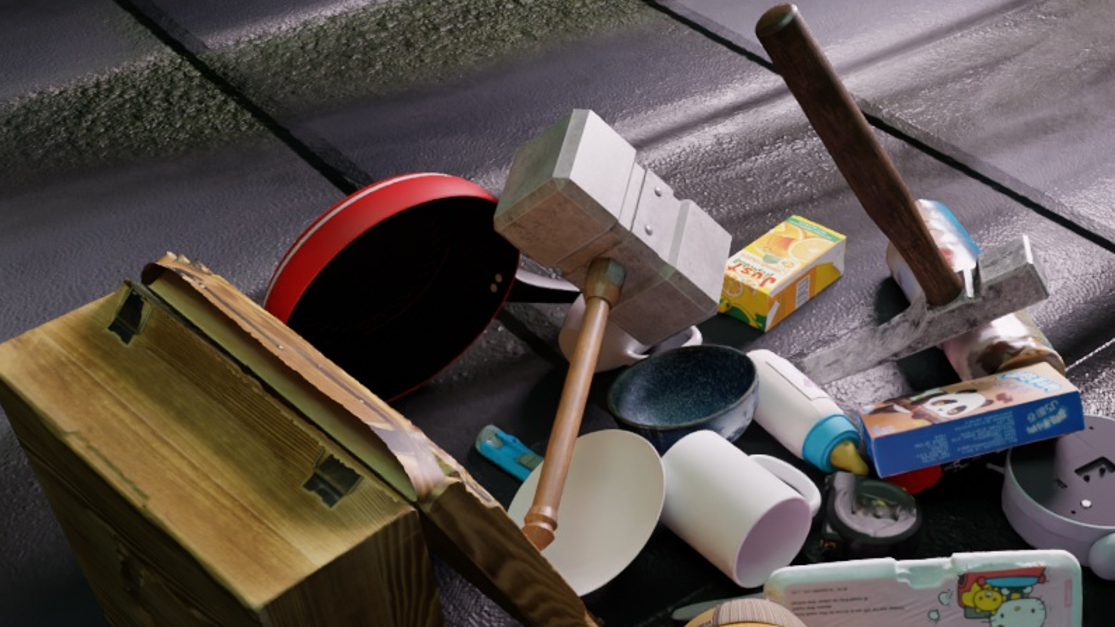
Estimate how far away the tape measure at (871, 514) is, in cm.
90.7
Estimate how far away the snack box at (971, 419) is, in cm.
94.2
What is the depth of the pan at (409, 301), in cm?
100.6
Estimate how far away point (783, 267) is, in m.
1.109
